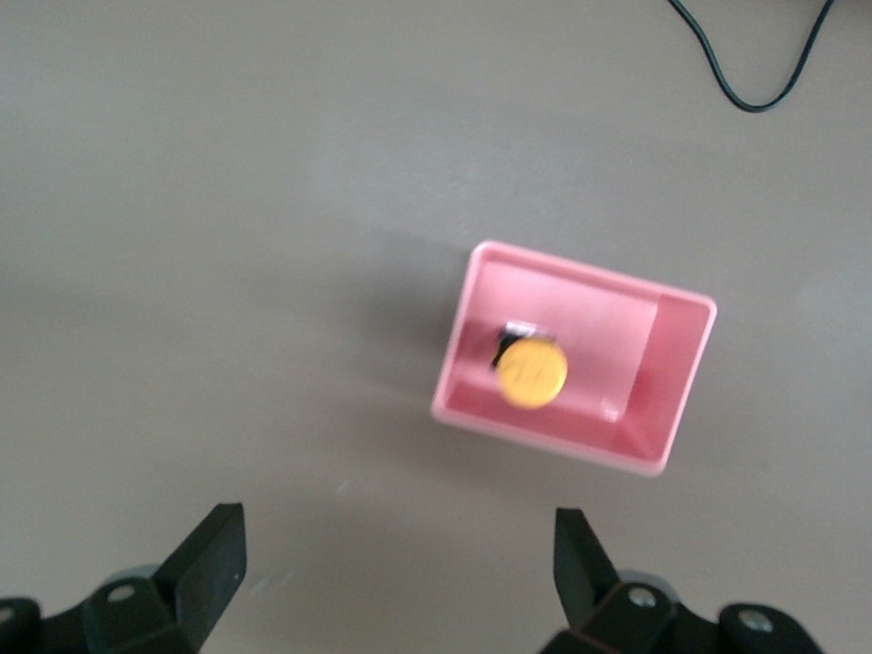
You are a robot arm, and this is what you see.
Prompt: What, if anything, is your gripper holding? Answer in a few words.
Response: Nothing

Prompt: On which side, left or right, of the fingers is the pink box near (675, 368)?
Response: right

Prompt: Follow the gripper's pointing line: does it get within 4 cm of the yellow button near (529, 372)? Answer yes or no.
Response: no

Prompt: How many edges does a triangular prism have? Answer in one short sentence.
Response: A triangular prism has nine edges.

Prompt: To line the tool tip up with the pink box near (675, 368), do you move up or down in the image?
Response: up

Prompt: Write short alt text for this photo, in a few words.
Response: Yellow round object in a pink container

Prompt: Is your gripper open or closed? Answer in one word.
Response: Open

